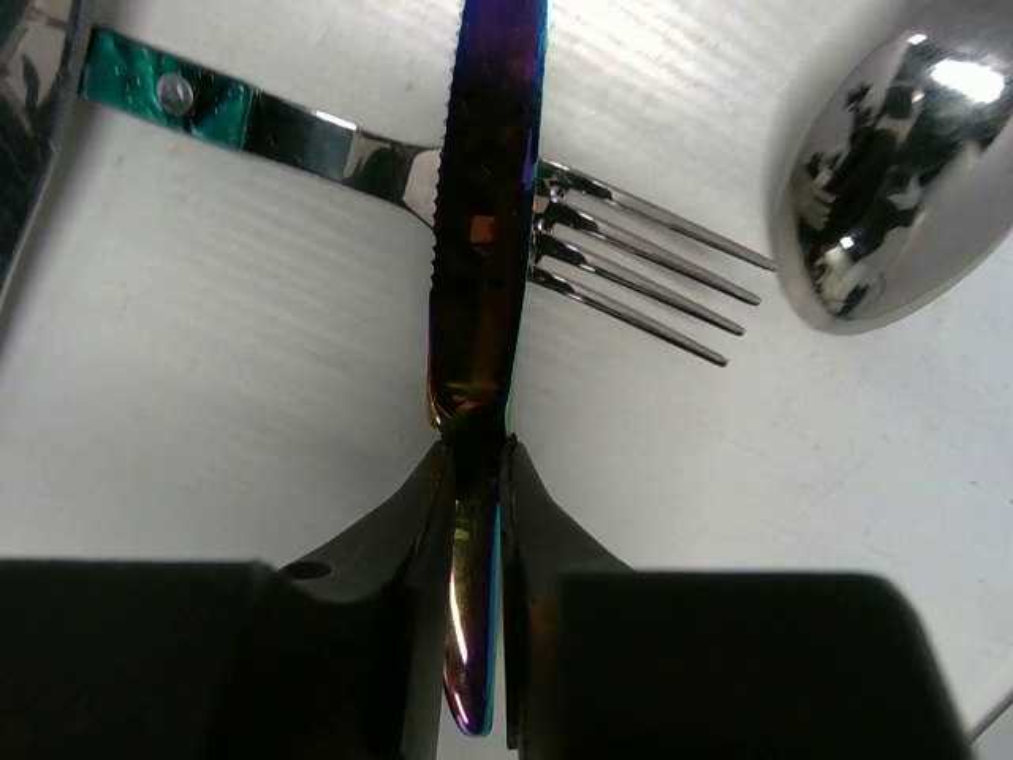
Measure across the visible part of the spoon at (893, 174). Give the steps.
Actual span ≈ 5.8 cm
Opposite edges: (893, 38), (893, 320)
Span in the image = 320 − 38 = 282 px
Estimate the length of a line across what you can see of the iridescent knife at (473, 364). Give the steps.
Actual span ≈ 1.7 cm
Opposite edges: (430, 361), (512, 367)
Span in the image = √((512 − 430)² + (367 − 361)²) = 82 px
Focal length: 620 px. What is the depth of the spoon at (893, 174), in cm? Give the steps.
Depth = focal length × actual span / span in the image = 620 × 5.8 / 282 = 12.8 cm
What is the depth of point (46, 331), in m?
0.13
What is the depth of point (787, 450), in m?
0.15
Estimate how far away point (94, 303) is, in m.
0.13
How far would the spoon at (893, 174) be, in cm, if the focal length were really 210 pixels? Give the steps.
Depth = focal length × actual span / span in the image = 210 × 5.8 / 282 = 4.3 cm
